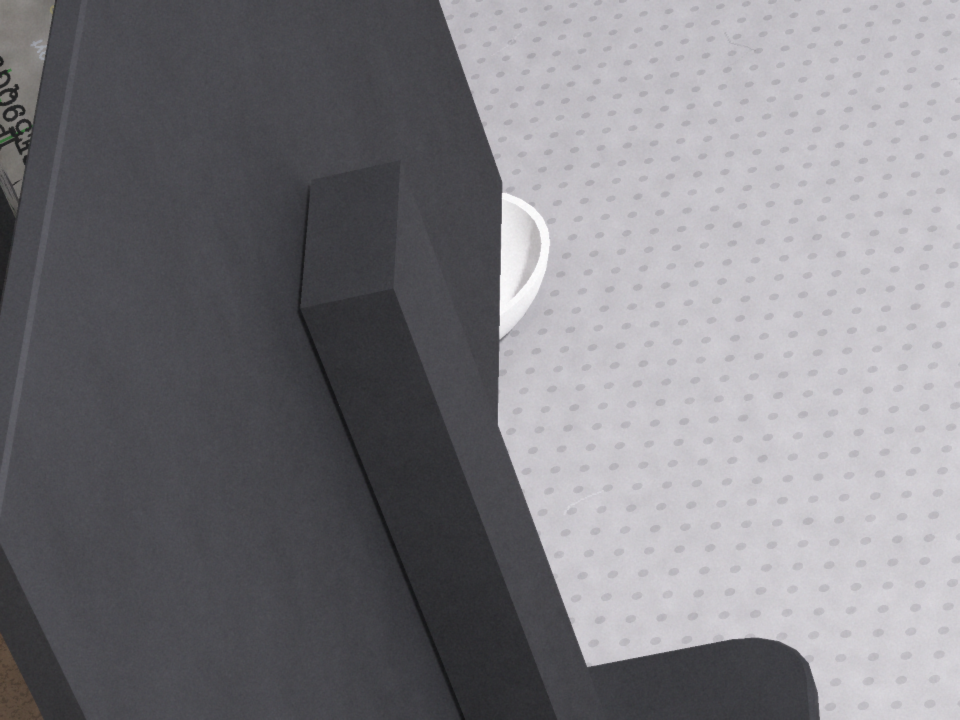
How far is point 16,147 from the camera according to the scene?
1384 millimetres

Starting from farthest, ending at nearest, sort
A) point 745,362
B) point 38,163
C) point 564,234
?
point 564,234 > point 745,362 > point 38,163

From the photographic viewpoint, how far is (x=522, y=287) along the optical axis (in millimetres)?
1416

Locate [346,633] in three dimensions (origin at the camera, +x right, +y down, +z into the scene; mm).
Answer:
(-34, 69, 965)

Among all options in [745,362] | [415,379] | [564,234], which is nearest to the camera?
[415,379]

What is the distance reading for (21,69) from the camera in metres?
1.369

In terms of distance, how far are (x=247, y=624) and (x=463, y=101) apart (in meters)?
0.433

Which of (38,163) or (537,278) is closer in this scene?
(38,163)

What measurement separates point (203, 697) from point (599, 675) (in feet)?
1.415

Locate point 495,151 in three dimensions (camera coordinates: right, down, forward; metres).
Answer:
(0.006, -0.082, 1.502)

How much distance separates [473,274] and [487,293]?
0.061ft

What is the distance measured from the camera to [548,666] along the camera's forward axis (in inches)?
42.46

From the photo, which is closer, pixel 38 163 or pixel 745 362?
pixel 38 163

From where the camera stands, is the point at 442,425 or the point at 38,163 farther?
the point at 442,425

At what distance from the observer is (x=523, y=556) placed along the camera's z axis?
1.075 metres

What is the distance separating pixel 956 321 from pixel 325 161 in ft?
1.191

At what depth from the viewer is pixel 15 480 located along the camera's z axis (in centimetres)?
73.1

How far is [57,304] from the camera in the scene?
2.561 ft

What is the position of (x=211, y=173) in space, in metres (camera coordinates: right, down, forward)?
(-0.065, -0.045, 0.927)

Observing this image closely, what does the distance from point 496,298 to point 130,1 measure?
15.49 inches

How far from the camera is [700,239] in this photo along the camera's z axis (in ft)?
4.668

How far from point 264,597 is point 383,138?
0.273 metres

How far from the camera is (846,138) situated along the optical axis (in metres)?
1.445
